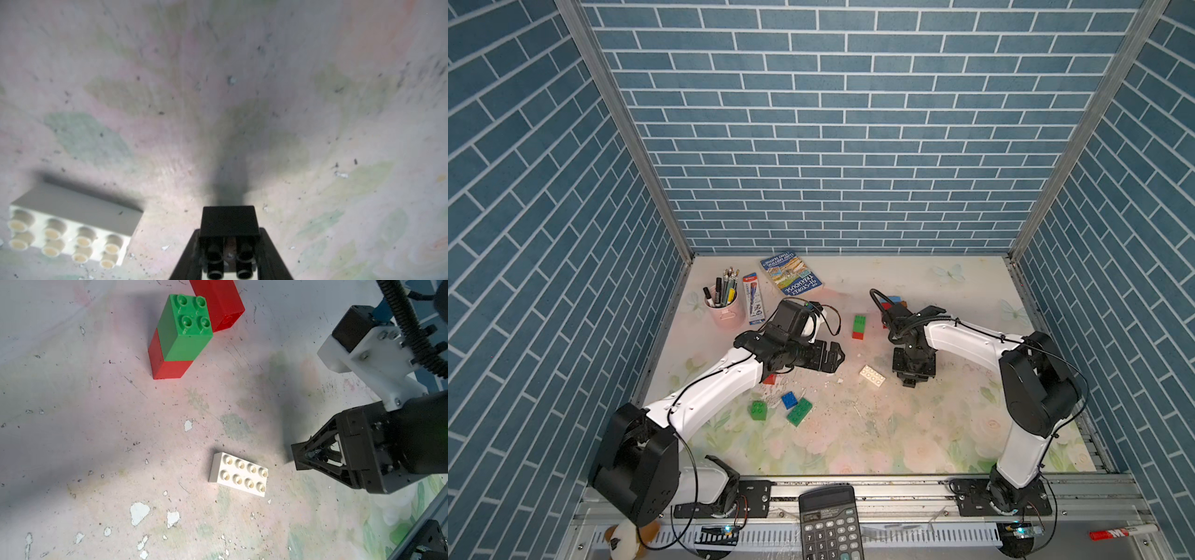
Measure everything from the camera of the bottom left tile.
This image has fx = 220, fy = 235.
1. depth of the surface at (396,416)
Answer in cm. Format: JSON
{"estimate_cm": 20.7}
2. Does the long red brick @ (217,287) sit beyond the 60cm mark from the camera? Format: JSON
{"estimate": false}
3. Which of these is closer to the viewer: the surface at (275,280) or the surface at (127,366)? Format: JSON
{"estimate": "surface at (127,366)"}
